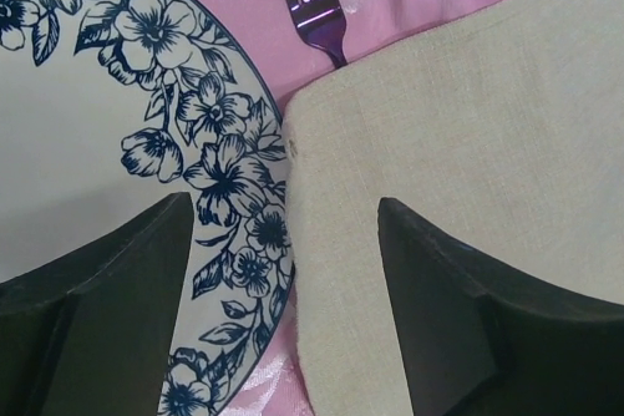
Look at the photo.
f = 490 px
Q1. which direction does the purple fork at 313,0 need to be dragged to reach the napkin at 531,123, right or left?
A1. right

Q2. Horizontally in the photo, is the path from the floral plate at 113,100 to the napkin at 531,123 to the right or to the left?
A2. right

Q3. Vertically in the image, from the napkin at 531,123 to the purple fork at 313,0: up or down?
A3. up

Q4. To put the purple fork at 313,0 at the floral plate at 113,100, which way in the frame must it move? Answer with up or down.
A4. down

